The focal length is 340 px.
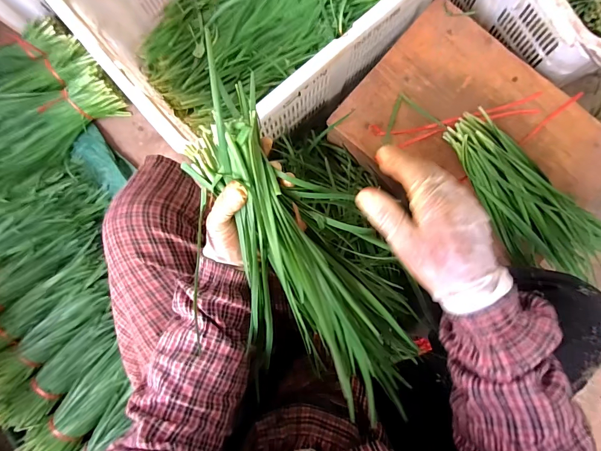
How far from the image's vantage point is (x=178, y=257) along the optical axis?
41.5cm

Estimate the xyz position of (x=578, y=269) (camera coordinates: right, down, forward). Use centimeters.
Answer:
(47.1, 7.5, 57.3)

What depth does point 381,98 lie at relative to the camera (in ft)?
2.039

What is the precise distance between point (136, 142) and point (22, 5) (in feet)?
1.276

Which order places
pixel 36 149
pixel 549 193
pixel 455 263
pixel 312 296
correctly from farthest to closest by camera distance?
pixel 36 149 → pixel 549 193 → pixel 312 296 → pixel 455 263

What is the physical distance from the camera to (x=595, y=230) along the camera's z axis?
56.9 centimetres

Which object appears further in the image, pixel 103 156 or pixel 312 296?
pixel 103 156

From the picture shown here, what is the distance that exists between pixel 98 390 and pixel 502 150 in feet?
3.103

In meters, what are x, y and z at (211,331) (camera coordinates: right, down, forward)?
(-0.094, 0.112, 0.367)

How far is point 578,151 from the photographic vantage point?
60.2 cm

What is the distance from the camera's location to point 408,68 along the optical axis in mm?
623

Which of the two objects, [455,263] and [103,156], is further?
[103,156]

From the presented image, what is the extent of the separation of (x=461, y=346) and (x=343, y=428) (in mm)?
192

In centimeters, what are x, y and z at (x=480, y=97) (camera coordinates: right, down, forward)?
(32.7, -23.1, 61.8)

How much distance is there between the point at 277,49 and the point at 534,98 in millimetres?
530

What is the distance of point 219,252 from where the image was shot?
0.381 metres

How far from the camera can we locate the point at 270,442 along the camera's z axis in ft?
1.276

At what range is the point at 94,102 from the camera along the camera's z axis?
2.831 feet

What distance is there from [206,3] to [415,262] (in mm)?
771

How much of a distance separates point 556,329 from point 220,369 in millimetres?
316

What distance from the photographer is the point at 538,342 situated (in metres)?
0.278

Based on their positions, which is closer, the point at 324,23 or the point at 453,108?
the point at 453,108

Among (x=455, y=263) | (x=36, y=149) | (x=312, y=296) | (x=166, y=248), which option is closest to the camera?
(x=455, y=263)
